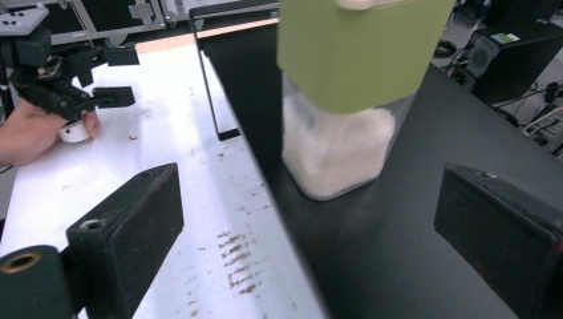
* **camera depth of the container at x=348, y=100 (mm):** 129
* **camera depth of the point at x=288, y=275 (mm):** 296
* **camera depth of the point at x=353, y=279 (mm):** 154
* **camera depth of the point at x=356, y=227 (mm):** 172
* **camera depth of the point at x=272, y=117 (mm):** 231
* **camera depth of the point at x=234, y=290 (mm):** 286
